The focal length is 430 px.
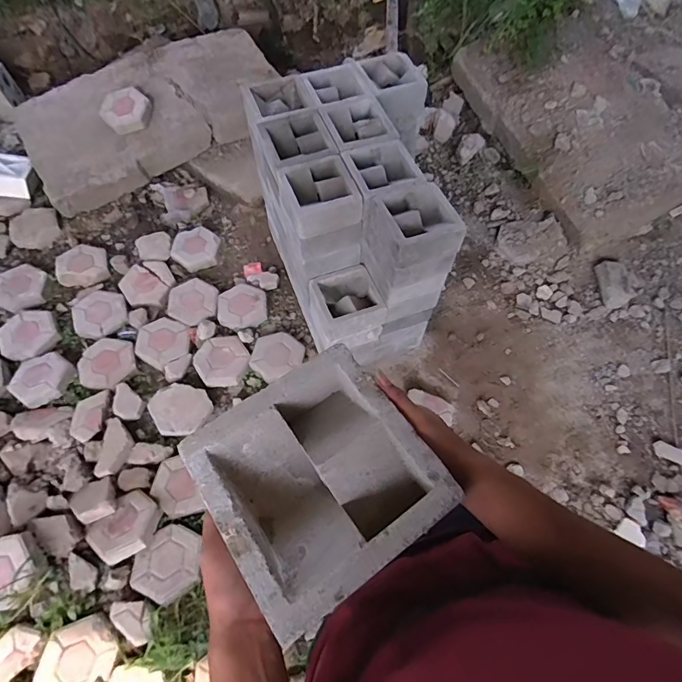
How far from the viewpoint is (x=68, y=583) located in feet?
4.256

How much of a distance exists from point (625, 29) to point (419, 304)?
6.110 feet

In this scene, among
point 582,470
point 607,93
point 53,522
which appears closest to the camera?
point 53,522

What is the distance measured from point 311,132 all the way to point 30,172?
1.436 meters

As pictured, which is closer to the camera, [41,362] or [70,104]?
[41,362]

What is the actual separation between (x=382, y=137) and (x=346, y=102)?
21.0 cm

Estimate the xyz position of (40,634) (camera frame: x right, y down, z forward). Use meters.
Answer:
(-0.836, 0.819, 1.233)

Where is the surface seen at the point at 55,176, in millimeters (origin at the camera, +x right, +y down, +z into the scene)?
(-1260, -725, 1922)

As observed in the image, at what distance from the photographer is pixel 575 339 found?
1.805 meters

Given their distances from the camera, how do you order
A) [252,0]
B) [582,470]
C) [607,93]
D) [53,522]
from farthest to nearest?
[252,0]
[607,93]
[582,470]
[53,522]

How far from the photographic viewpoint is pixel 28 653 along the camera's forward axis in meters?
1.208

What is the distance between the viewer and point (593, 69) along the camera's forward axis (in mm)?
1877

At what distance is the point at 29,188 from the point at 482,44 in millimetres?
2177

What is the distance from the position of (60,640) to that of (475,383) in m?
1.548

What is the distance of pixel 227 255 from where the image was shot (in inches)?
76.98

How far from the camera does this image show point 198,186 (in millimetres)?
2104

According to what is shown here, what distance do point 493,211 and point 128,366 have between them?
5.674ft

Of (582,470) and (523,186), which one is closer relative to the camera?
(582,470)

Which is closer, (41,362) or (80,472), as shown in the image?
(80,472)

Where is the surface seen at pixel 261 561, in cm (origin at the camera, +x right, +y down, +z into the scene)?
(-6.7, 18.7, 37.1)

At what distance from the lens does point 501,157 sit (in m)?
2.070

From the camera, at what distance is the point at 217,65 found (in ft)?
6.717

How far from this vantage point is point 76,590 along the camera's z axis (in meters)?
1.290
